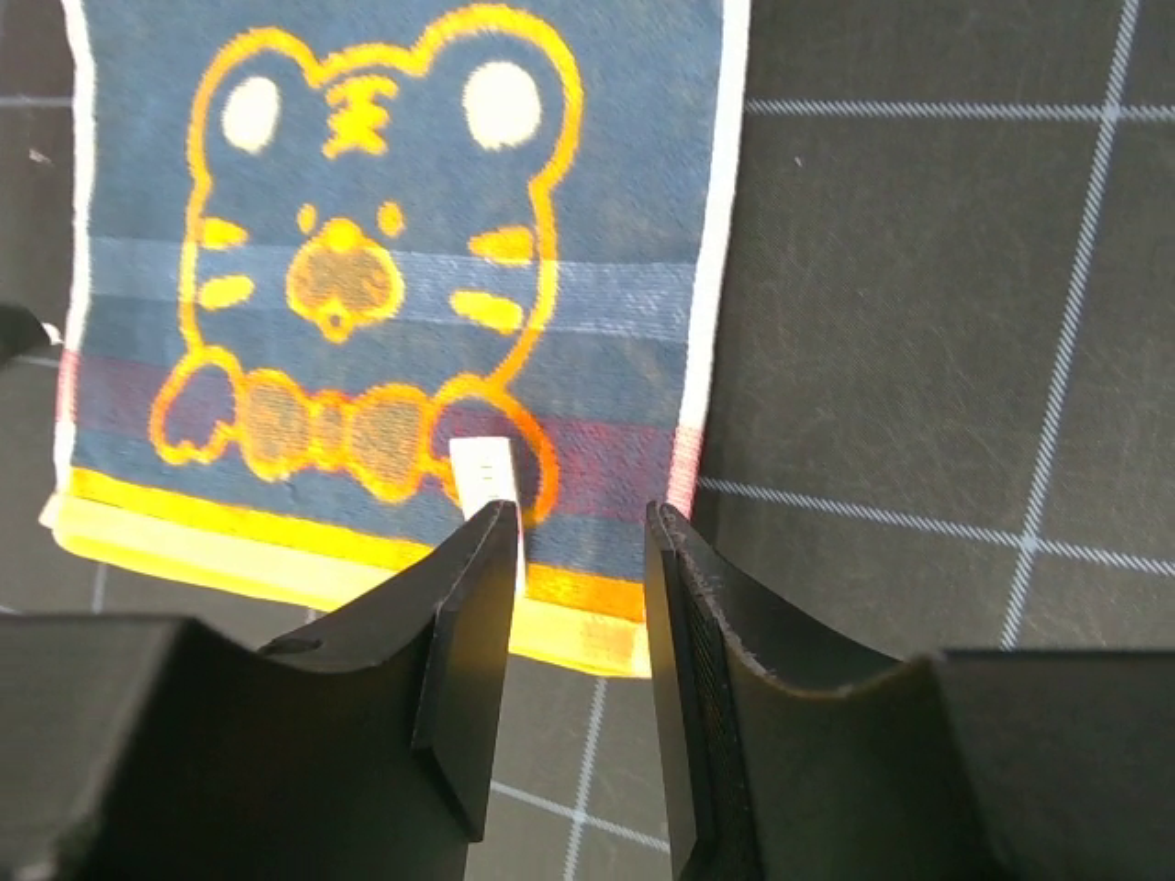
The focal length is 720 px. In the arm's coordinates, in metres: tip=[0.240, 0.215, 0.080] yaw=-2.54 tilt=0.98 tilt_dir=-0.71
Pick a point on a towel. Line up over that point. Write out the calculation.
Towel: at (386, 230)
Where the gripper would land: (660, 513)
Error right in the picture ≈ -0.087 m
Error up in the picture ≈ 0.090 m
Picture right, in the arm's axes = (cos(yaw), sin(yaw)) = (cos(-2.54), sin(-2.54)) = (-0.824, -0.566)
Picture up, in the arm's axes = (-sin(yaw), cos(yaw)) = (0.566, -0.824)
Move = error right * picture right + error up * picture up = -0.087 * (-0.824, -0.566) + 0.090 * (0.566, -0.824) = (0.123, -0.025) m
Goal = tip + move = (0.240, 0.215) + (0.123, -0.025) = (0.363, 0.190) m
Distance to move = sqrt(0.123^2 + (-0.025)^2) = 0.126 m
Lined up before the move (within 0.02 m)? 0.126 >= 0.02, so no
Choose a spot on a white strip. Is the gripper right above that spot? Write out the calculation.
White strip: at (731, 41)
Where the gripper would land: (660, 513)
Error right in the picture ≈ 0.023 m
Error up in the picture ≈ 0.133 m
Picture right, in the arm's axes = (cos(yaw), sin(yaw)) = (cos(-2.54), sin(-2.54)) = (-0.824, -0.566)
Picture up, in the arm's axes = (-sin(yaw), cos(yaw)) = (0.566, -0.824)
Move = error right * picture right + error up * picture up = 0.023 * (-0.824, -0.566) + 0.133 * (0.566, -0.824) = (0.056, -0.123) m
Goal = tip + move = (0.240, 0.215) + (0.056, -0.123) = (0.296, 0.092) m
Distance to move = sqrt(0.056^2 + (-0.123)^2) = 0.135 m
Lined up (within 0.02 m)? 0.135 >= 0.02, so no
